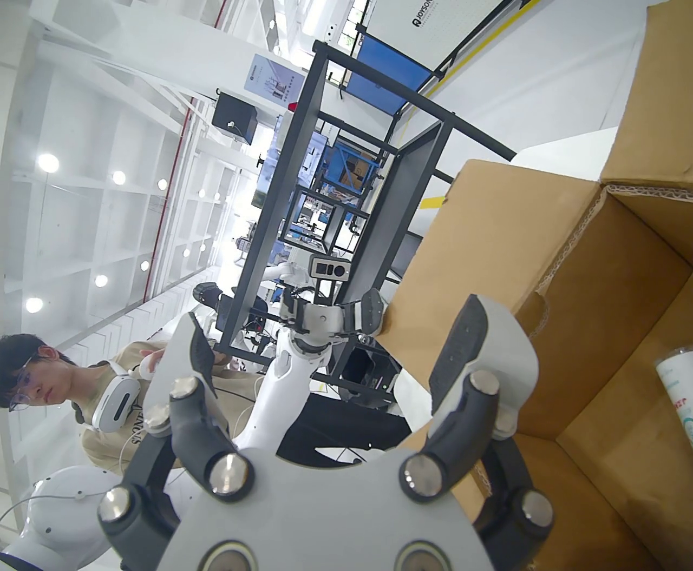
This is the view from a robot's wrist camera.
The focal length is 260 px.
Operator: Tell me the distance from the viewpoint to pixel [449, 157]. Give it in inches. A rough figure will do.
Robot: 81 inches
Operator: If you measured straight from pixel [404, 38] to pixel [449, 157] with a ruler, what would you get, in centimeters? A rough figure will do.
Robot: 166 centimeters
